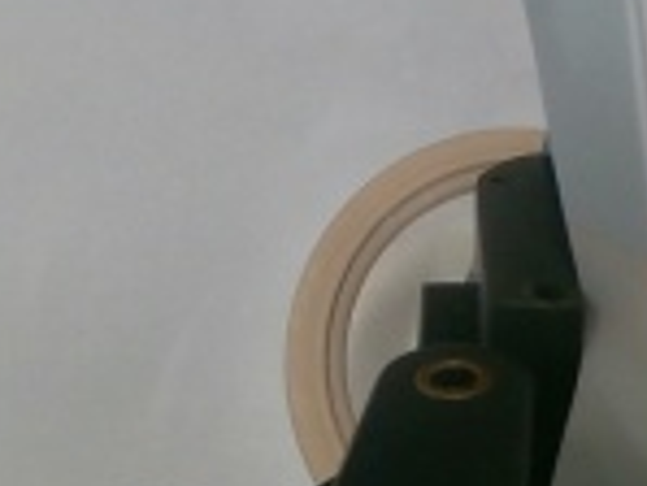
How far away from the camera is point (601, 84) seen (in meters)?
0.095

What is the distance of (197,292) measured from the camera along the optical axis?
253mm

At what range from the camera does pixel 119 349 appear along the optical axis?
0.823ft

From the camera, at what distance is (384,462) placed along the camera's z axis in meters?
0.069

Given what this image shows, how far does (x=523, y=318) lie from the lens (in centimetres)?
8.4

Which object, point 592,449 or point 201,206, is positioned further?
point 201,206

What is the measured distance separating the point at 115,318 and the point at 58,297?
0.049ft

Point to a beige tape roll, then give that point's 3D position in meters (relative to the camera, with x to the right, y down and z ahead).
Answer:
(345, 305), at (0.004, 0.010, 0.156)

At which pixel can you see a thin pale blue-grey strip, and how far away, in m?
(592, 67), 0.096 m

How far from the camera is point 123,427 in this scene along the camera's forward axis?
0.247 metres

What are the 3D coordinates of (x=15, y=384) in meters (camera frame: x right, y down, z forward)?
(-0.074, 0.035, 0.250)

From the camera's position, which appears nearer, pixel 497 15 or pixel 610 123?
pixel 610 123

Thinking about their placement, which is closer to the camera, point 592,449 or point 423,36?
point 592,449

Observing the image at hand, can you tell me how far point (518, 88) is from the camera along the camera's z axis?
26.1 cm

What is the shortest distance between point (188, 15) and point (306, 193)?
59 millimetres

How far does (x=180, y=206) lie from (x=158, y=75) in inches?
1.44

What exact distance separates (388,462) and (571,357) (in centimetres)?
2.4

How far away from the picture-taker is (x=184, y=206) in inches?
10.15

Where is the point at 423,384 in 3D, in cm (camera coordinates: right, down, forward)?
(0.9, 1.2, 7.9)
